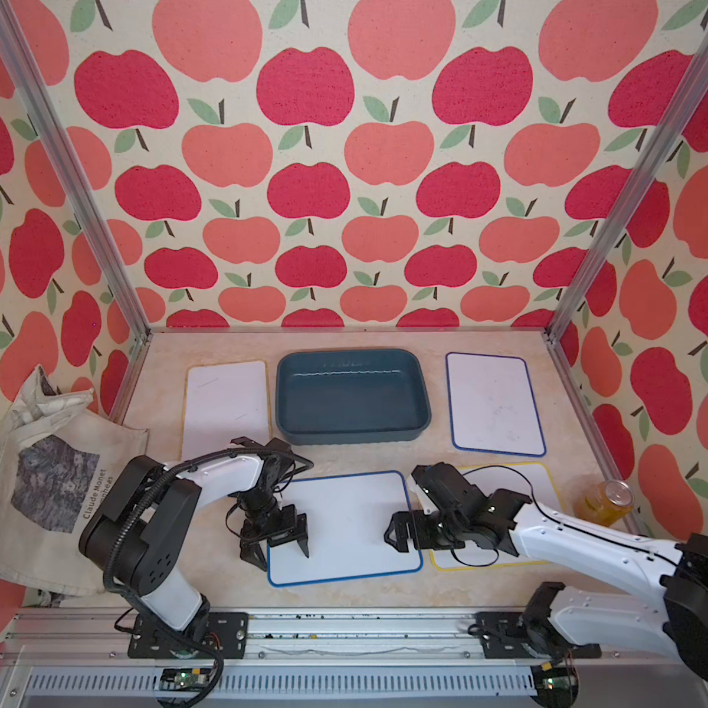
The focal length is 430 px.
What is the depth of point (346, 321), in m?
1.26
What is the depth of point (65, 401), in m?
0.84
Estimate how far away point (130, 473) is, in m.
0.50
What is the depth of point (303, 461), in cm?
76.7
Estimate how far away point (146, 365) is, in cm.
116.0
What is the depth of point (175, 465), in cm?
52.9
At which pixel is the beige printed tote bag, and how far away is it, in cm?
(53, 465), 82.2 cm
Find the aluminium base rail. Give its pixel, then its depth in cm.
(33, 666), 72.9 cm
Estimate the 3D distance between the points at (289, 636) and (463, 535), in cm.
36.1
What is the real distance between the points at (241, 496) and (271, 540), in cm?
10.0
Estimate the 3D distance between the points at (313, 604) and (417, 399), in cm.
50.9
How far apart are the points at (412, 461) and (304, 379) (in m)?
0.34
